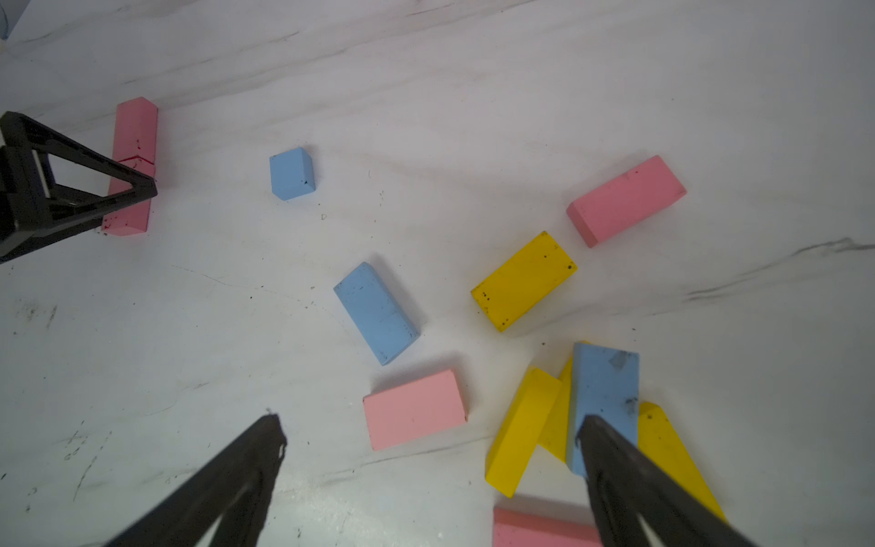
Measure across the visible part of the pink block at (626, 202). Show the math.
Physical size ~ 2.9 cm
Edges: (614, 179), (637, 222)
Size in pixels = sqrt((637 - 614)**2 + (222 - 179)**2) = 49 px
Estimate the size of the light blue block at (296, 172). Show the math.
Physical size ~ 3.3 cm
Edges: (271, 180), (312, 167)
Size in pixels = sqrt((312 - 271)**2 + (180 - 167)**2) = 43 px
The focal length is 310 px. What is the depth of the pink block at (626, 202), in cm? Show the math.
Distance = focal length * physical size / size in pixels = 310 * 2.9 / 49 = 18.3 cm
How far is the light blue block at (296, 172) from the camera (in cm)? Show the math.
Distance = focal length * physical size / size in pixels = 310 * 3.3 / 43 = 23.8 cm
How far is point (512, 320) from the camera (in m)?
0.186
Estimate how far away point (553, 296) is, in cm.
20.0
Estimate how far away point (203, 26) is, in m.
0.313
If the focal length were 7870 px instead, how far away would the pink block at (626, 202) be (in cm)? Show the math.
Distance = focal length * physical size / size in pixels = 7870 * 2.9 / 49 = 465.8 cm
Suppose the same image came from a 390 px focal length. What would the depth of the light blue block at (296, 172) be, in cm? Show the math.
Distance = focal length * physical size / size in pixels = 390 * 3.3 / 43 = 29.9 cm
